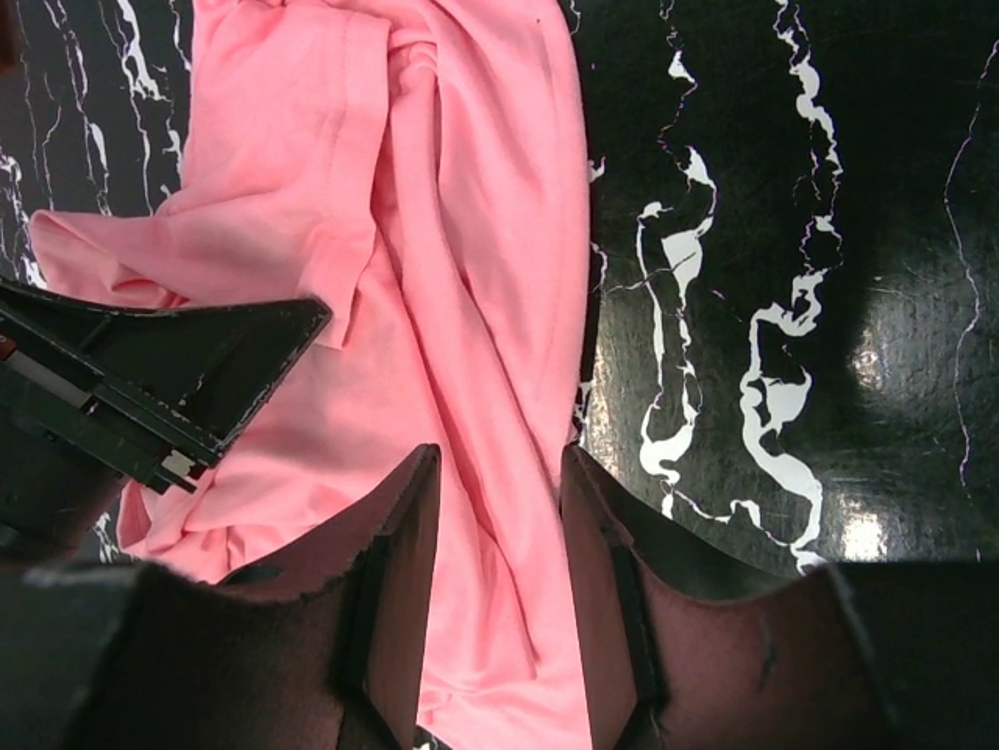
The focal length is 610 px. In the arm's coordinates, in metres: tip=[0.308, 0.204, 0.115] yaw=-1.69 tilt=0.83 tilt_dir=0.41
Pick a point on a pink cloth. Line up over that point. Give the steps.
Pink cloth: pixel (386, 149)
Where the gripper would land: (630, 387)
Offset right in the picture ≈ -0.102 m
Offset up in the picture ≈ 0.096 m
Picture right, in the arm's axes = (cos(yaw), sin(yaw)) = (cos(-1.69), sin(-1.69)) = (-0.119, -0.993)
Picture up, in the arm's axes = (-sin(yaw), cos(yaw)) = (0.993, -0.119)
Move = offset right · picture right + offset up · picture up = -0.102 · (-0.119, -0.993) + 0.096 · (0.993, -0.119) = (0.107, 0.090) m
Target = tip + move = (0.308, 0.204) + (0.107, 0.090) = (0.415, 0.294) m
Distance to move = √(0.107² + 0.090²) = 0.140 m
Lined up already (within 0.02 m)? 0.140 ≥ 0.02, so no
